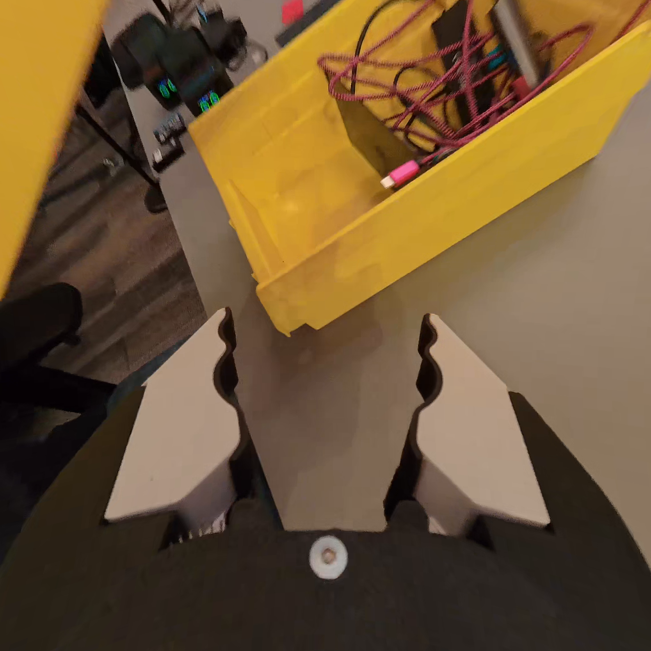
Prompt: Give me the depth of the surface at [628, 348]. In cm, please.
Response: 19.9 centimetres

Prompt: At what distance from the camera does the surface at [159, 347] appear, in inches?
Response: 54.2 inches

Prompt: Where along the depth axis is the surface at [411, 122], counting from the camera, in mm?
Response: 320 millimetres

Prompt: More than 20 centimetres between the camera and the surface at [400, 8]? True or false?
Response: true

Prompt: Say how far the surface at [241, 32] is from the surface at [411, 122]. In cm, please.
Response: 45.7 centimetres

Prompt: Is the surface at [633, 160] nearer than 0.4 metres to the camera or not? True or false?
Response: true

